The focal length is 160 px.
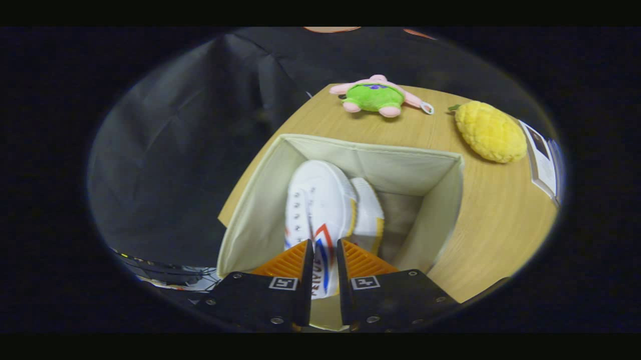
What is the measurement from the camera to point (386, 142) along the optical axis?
31.6 centimetres

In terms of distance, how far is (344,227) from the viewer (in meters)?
0.142
